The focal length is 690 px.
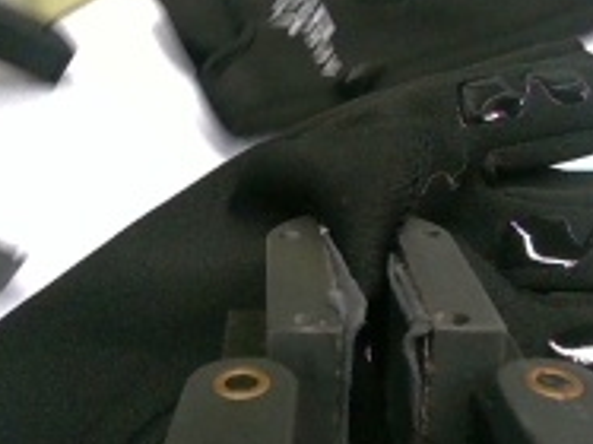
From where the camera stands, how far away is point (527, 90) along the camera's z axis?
16.1 cm

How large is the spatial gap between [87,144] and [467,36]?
13.3cm

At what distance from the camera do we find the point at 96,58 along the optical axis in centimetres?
25.9

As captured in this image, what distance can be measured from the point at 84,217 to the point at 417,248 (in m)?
0.15

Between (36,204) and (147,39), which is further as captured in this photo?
(147,39)

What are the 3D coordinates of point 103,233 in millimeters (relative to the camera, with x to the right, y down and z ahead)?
(-60, 4, 216)

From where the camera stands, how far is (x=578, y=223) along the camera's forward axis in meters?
0.14

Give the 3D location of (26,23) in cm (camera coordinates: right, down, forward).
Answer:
(-9.3, -6.8, 23.8)

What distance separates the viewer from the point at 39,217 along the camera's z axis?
8.72 inches

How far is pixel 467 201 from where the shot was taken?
14.7cm

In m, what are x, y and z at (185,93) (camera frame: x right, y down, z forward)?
(-0.039, -0.045, 0.245)

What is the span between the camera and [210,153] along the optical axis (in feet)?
0.75

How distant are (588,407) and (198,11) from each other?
209mm

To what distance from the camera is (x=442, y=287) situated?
0.08m

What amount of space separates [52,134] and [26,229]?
0.129 feet

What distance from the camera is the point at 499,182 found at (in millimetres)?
155

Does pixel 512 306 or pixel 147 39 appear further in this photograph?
pixel 147 39

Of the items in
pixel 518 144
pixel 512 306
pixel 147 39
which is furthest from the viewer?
pixel 147 39

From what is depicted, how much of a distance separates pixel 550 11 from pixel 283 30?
8.8cm

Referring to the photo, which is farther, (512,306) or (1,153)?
(1,153)

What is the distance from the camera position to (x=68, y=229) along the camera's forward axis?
0.22 meters

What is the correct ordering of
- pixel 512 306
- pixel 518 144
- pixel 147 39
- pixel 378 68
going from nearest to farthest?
1. pixel 512 306
2. pixel 518 144
3. pixel 378 68
4. pixel 147 39
